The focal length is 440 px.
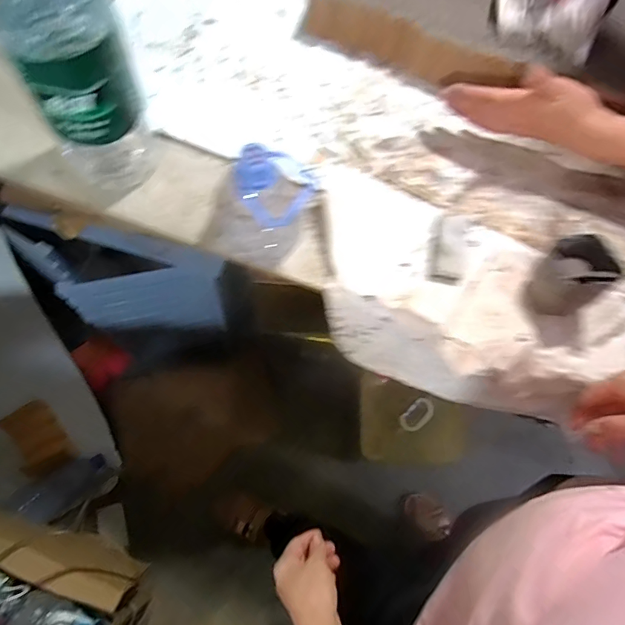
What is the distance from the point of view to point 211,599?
1.128 metres

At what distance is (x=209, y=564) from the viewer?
1.149 metres

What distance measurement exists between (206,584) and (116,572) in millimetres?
438

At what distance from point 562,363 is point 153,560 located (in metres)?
1.086

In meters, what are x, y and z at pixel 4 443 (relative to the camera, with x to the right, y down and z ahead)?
(-0.766, 0.325, 1.058)

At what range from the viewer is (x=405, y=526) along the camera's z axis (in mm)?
1211

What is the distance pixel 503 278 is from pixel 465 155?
0.172 m

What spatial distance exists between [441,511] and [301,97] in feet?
3.607

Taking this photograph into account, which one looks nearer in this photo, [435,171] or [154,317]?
[435,171]

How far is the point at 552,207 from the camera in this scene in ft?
1.783

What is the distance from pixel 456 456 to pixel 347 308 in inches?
26.65

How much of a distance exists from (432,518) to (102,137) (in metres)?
1.174

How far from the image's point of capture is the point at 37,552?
0.741 m

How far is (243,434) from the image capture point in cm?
124.8

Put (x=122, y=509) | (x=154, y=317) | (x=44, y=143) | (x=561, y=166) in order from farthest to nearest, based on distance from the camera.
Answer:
1. (x=122, y=509)
2. (x=154, y=317)
3. (x=561, y=166)
4. (x=44, y=143)

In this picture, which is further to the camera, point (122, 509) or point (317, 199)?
point (122, 509)

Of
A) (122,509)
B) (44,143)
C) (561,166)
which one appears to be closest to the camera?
(44,143)

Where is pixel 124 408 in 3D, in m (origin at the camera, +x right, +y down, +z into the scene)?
(-0.530, 0.269, 1.215)

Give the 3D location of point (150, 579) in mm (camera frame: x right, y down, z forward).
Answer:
(-407, 673, 1086)

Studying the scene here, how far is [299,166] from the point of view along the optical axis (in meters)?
0.528

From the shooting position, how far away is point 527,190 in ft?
1.821

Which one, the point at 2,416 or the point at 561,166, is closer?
the point at 561,166

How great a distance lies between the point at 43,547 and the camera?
759mm
